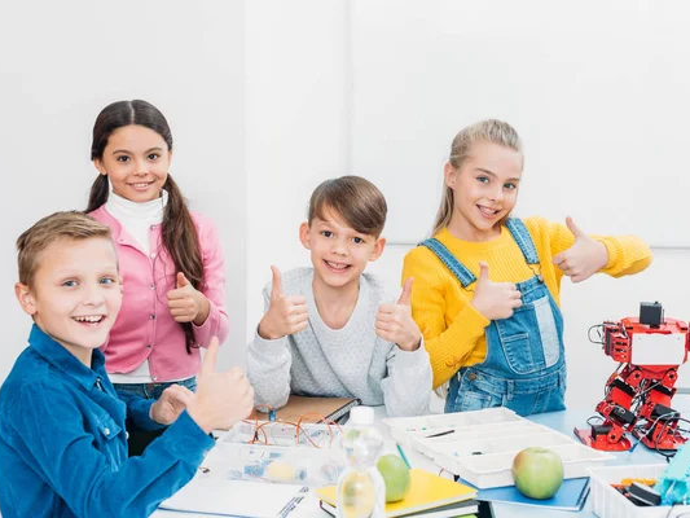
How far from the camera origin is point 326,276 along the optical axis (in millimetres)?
1948

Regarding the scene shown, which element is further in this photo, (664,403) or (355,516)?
(664,403)

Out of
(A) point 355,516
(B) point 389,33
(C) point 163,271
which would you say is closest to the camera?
(A) point 355,516

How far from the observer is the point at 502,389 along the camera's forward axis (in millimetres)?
2028

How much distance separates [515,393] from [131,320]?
106cm

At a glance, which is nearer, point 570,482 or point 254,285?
point 570,482

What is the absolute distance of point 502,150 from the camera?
2124 millimetres

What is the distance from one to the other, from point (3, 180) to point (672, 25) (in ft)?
8.27

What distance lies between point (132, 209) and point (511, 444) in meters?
1.18

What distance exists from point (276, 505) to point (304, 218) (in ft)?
6.01

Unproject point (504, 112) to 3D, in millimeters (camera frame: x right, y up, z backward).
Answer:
(634, 585, -2973)

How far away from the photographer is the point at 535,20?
293cm

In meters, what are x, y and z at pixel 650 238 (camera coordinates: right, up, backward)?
(1.19, 0.08, -2.92)

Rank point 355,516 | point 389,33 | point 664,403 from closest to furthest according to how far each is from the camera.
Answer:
point 355,516, point 664,403, point 389,33

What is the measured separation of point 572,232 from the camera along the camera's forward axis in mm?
2159

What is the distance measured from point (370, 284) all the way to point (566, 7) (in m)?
1.57

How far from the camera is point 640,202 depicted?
2915 millimetres

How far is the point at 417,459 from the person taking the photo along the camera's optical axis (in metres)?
1.55

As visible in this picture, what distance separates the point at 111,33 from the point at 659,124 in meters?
2.05

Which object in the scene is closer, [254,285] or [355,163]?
[254,285]

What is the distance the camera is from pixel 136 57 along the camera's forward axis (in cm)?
251

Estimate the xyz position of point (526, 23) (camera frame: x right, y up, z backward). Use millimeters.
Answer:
(713, 925, -2939)

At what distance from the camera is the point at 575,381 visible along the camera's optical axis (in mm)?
3023
